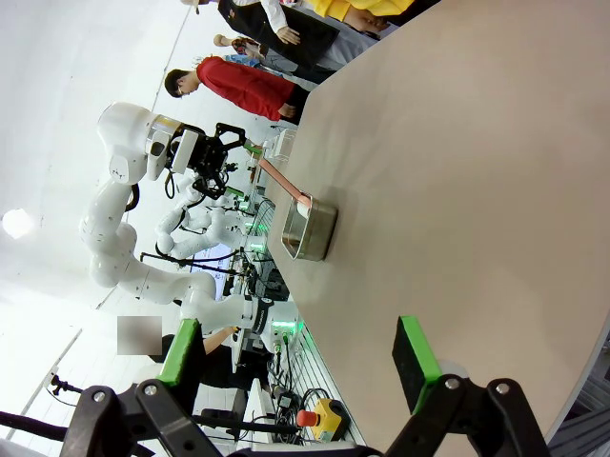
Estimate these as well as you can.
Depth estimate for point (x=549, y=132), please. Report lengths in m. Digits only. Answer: 0.224
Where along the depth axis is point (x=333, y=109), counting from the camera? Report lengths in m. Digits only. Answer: 0.841
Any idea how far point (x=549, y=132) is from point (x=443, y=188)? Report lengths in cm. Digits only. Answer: 14.3
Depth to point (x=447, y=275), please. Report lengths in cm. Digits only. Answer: 31.8
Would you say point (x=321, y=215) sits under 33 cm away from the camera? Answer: no
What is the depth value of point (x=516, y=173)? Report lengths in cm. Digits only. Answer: 25.6
